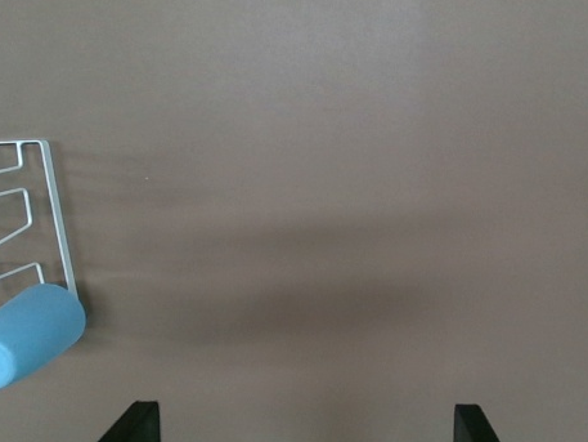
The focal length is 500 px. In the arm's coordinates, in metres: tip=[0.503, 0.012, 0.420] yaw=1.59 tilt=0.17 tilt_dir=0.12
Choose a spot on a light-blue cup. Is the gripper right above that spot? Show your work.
Light-blue cup: at (32, 327)
Where the gripper would land: (325, 182)
Offset right in the picture ≈ -0.291 m
Offset up in the picture ≈ -0.116 m
Picture right, in the arm's axes = (cos(yaw), sin(yaw)) = (cos(1.59), sin(1.59)) = (-0.019, 1.000)
Picture up, in the arm's axes = (-sin(yaw), cos(yaw)) = (-1.000, -0.019)
Move = offset right · picture right + offset up · picture up = -0.291 · (-0.019, 1.000) + (-0.116) · (-1.000, -0.019) = (0.122, -0.289) m
New position = tip + move = (0.503, 0.012) + (0.122, -0.289) = (0.625, -0.277) m
Length of the move = √(0.122² + (-0.289)²) = 0.314 m
Lined up (within 0.02 m)? 0.314 ≥ 0.02, so no
